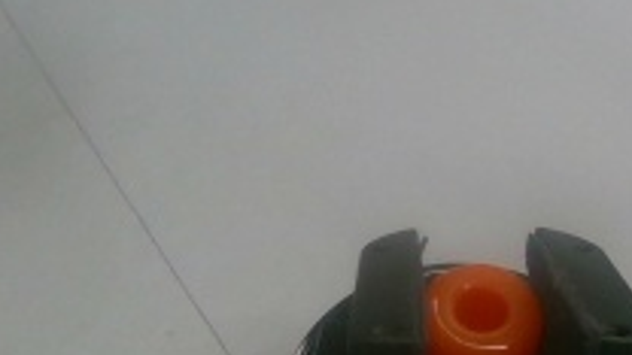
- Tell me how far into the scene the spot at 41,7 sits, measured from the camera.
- The depth is 0.263 m.
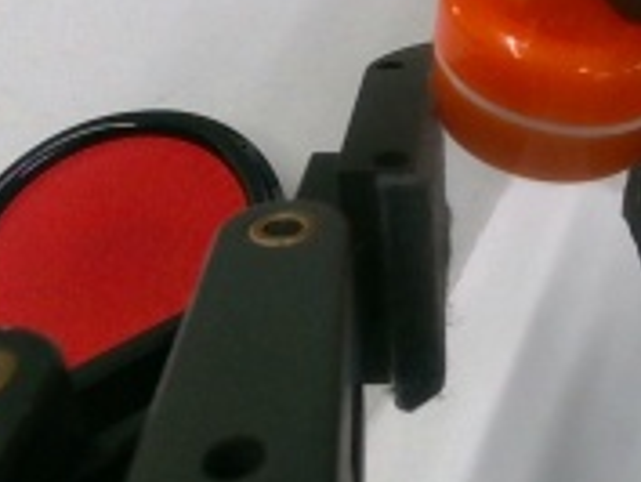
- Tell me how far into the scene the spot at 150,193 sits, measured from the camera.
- The depth is 0.170 m.
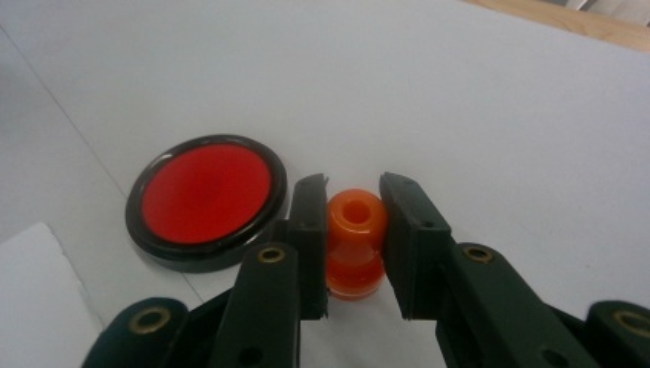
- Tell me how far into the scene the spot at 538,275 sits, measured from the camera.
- The depth is 0.123 m.
